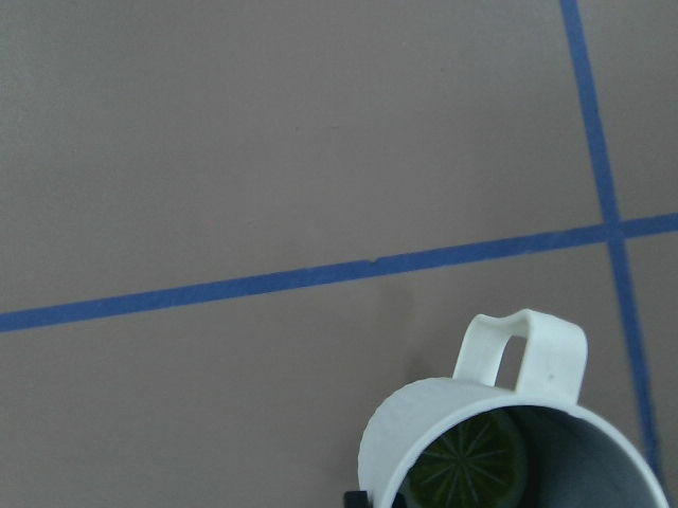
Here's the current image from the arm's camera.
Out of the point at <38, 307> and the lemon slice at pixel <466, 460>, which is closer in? lemon slice at pixel <466, 460>
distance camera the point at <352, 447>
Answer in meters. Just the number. 0.260
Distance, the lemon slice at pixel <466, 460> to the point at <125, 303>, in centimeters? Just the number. 18.7
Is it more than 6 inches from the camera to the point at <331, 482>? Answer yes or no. yes
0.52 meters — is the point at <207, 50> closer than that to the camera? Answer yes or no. yes
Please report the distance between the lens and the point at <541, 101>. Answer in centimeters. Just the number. 27.9
